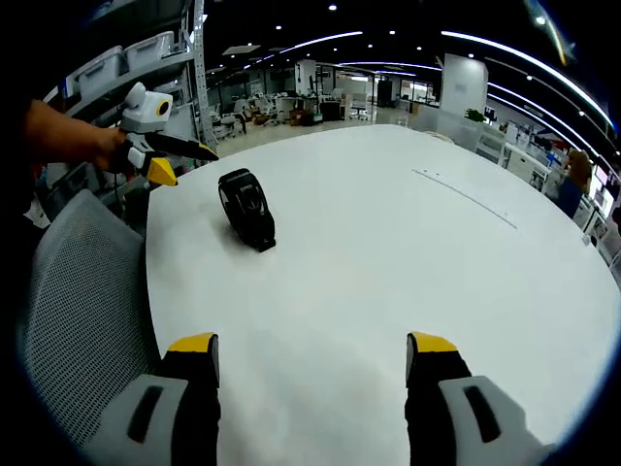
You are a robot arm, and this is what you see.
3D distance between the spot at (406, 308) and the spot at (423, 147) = 68 centimetres.
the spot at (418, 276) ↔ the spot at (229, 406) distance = 23 centimetres.
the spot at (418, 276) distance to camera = 21 centimetres.
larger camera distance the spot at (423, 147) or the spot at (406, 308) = The spot at (423, 147).
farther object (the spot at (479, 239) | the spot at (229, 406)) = The spot at (479, 239).
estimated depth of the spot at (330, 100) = 426 centimetres.
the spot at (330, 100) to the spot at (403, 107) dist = 224 centimetres.
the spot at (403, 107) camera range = 460 centimetres.
